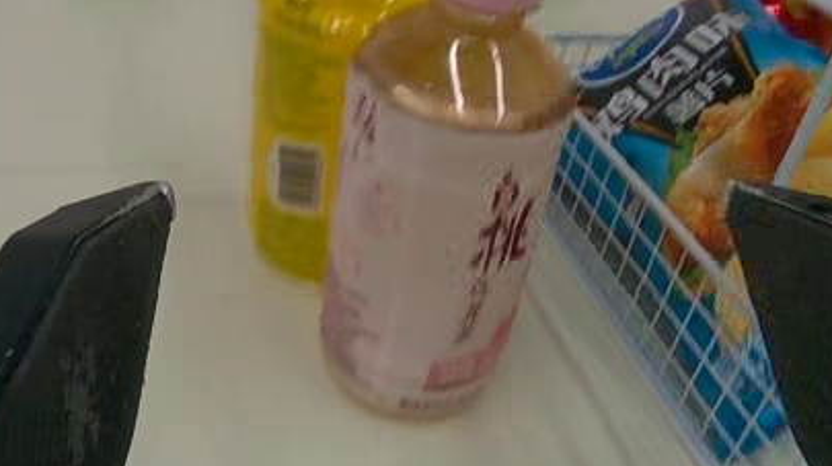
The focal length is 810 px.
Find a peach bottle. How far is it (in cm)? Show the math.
Location: (446, 191)
Edges: (341, 146), (552, 181)
Apparent span = √((552 - 341)² + (181 - 146)²) = 214 px
True span ≈ 5.8 cm
Distance = focal length × true span / apparent span = 810 × 5.8 / 214 = 22.0 cm
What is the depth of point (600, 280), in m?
0.323
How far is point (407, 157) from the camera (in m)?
0.207
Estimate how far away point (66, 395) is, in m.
0.069
